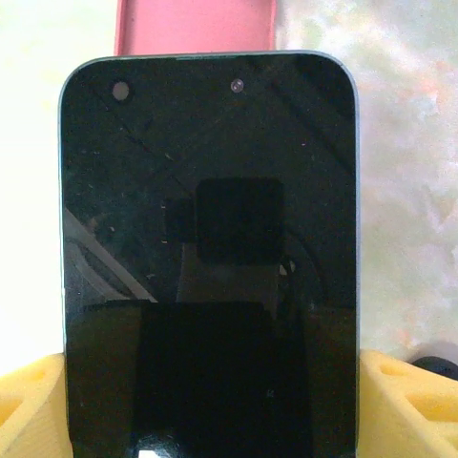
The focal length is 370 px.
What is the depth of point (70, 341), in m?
0.088
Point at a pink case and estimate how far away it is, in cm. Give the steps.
Pixel: (196, 26)
Edges: (116, 27), (274, 27)
Span in pixels = 274 - 116 = 158 px
Actual span ≈ 7.7 cm
Depth = focal length × actual span / span in pixels = 370 × 7.7 / 158 = 18.0 cm
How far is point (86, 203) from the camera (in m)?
0.088
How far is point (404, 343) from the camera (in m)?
0.176
